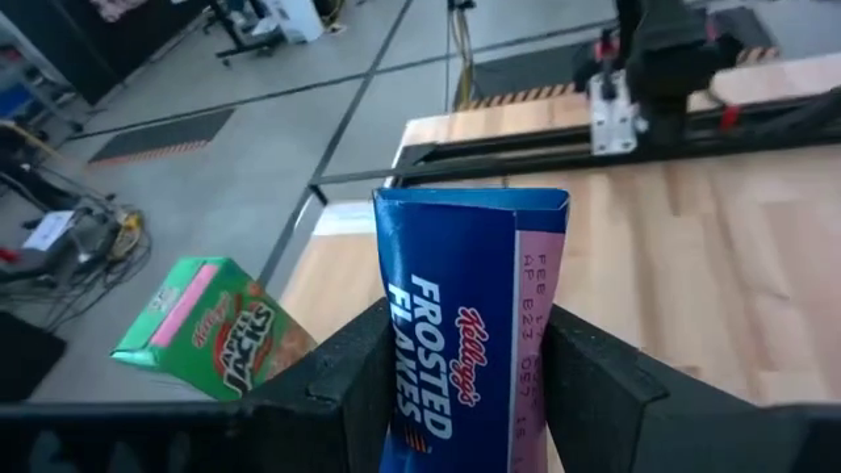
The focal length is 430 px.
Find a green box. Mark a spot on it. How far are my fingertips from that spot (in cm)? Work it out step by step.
Where the fingertips would meet: at (463, 315), depth ≈ 11.0 cm
Green box: at (214, 335), depth ≈ 25.0 cm
Forward = object depth − fingertip depth = 25.0 − 11.0 = 14.0 cm
Right of the fingertips ≈ -13.4 cm
Down from the fingertips ≈ 3.7 cm
Total distance = √(forward² + right² + down²) = √(14.0² + (-13.4)² + 3.7²) = 19.7 cm
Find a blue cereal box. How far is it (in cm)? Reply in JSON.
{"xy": [468, 241], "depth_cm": 8.0}
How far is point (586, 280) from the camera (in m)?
0.467
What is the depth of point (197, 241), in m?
2.324
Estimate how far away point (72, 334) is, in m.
2.127
